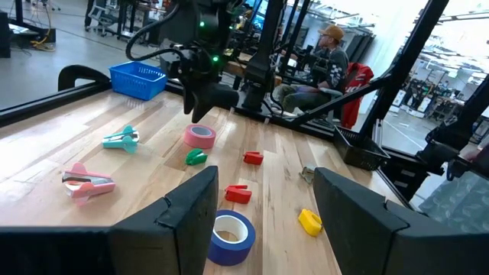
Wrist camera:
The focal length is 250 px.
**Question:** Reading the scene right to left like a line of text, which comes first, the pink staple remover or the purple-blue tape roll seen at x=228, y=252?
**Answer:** the purple-blue tape roll

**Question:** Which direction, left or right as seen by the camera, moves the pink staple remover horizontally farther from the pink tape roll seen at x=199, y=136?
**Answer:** left

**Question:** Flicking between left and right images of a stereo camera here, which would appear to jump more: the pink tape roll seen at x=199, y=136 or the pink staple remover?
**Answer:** the pink staple remover

